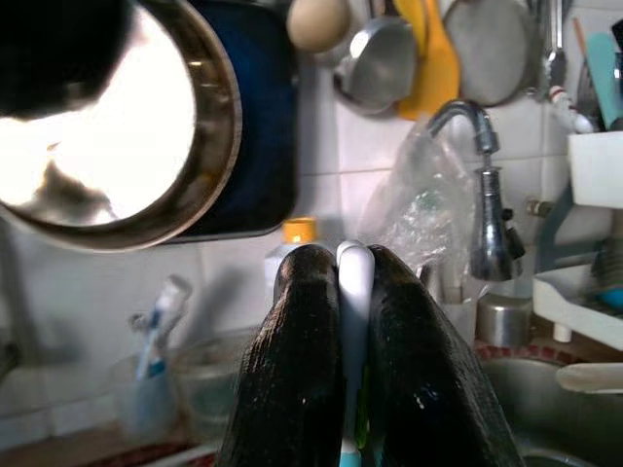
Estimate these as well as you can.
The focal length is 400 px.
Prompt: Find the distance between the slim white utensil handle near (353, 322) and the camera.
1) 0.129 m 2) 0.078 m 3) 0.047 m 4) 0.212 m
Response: 2

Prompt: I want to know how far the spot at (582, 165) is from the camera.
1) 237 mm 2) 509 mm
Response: 2

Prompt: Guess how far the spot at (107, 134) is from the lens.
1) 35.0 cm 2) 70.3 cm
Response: 1

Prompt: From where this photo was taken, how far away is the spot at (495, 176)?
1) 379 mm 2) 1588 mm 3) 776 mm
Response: 1

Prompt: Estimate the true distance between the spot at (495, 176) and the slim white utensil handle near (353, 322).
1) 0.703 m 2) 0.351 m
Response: 2

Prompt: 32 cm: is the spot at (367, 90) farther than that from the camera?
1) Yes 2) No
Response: 1

